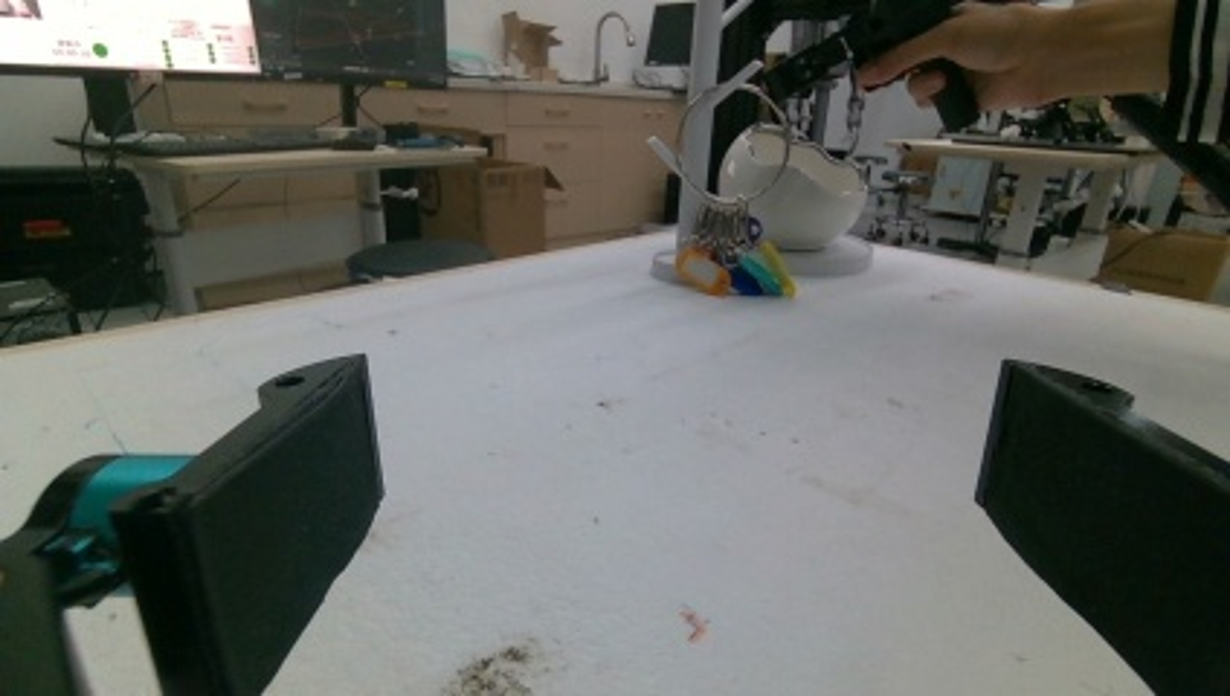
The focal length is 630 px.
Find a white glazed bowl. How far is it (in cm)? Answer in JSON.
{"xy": [807, 210], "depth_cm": 54.3}
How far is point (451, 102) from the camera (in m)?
2.590
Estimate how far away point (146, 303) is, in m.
2.076
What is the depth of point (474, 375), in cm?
32.7
